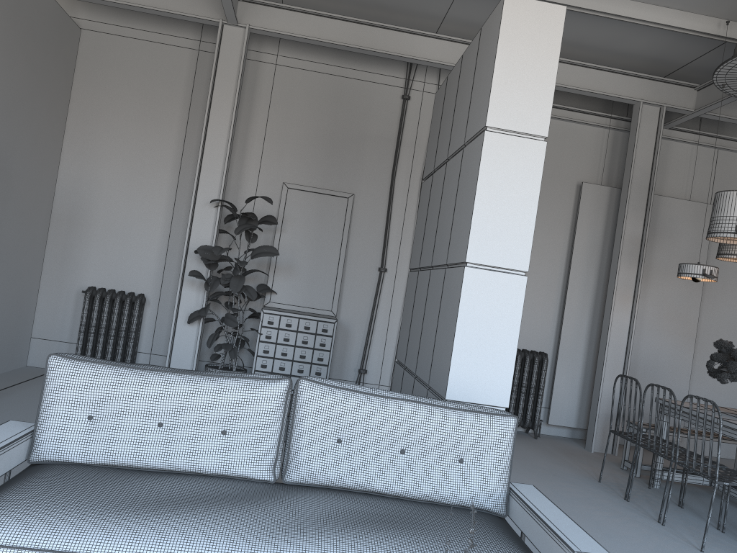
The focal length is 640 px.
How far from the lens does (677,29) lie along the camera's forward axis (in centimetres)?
591

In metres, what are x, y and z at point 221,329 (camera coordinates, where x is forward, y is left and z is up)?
(6.77, 1.56, -0.56)

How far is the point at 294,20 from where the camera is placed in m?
6.67

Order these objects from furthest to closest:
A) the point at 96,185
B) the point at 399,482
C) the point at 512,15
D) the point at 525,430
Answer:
the point at 525,430, the point at 96,185, the point at 512,15, the point at 399,482

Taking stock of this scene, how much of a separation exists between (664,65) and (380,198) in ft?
11.4

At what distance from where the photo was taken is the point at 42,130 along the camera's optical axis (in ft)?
21.3

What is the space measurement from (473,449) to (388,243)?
15.5 ft

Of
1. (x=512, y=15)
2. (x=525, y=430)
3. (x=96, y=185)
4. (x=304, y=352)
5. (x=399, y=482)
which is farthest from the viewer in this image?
(x=525, y=430)

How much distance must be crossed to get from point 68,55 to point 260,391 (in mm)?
5739

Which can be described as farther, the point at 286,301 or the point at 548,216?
the point at 548,216

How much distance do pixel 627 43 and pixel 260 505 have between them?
625 cm

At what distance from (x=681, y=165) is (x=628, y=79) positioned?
1.44 meters

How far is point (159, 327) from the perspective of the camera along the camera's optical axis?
7.13m

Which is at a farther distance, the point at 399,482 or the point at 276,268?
the point at 276,268

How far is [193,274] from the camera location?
20.0 feet

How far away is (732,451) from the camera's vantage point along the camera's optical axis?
25.6ft

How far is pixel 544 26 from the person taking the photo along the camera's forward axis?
151 inches

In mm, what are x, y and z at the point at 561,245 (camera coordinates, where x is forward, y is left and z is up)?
(7598, -2292, 364)

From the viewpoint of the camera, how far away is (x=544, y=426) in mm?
7558

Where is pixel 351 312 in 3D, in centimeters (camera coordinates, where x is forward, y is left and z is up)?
(734, 19, -41)

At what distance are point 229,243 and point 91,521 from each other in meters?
5.32

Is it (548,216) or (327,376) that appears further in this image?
(548,216)

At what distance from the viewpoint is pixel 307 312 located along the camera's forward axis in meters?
7.15
